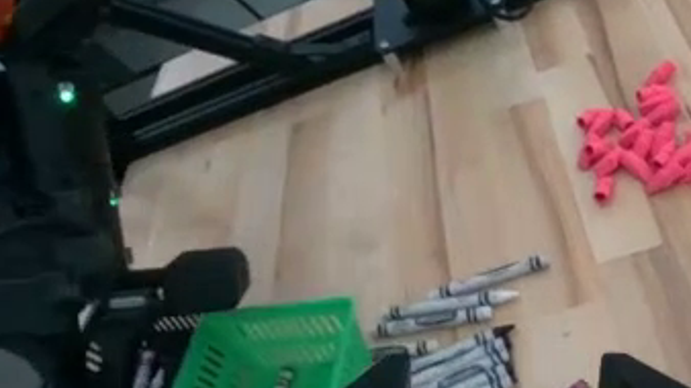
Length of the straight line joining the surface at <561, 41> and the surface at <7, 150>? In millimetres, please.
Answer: Straight line: 407 millimetres.
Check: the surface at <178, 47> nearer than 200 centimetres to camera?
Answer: yes
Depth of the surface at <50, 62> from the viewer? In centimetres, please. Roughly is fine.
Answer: Maybe 37 centimetres.
